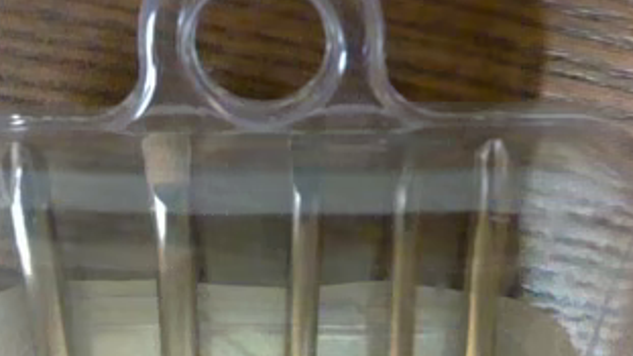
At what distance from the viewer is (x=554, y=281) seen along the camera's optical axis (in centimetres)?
9.1

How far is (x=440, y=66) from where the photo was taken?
79 mm

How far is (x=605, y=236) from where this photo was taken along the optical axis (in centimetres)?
8.9

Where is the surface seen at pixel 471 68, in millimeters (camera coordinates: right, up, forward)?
(18, 13, 80)

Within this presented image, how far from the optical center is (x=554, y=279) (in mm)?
91

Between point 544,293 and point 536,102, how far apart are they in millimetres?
27

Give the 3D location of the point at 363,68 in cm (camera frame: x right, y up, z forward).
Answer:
(0.5, 1.3, 7.8)

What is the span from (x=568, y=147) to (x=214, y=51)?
0.045 metres

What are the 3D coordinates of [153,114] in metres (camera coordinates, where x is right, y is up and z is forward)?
(-0.020, 0.008, 0.078)

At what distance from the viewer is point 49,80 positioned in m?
0.077

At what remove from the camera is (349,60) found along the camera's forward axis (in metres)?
0.078

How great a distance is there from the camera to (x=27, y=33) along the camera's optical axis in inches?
2.93

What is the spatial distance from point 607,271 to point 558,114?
0.024m

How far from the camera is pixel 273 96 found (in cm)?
7.9

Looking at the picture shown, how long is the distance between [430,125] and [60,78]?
45 mm

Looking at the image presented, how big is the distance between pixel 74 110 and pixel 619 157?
0.067 metres

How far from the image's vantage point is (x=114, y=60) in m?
0.076
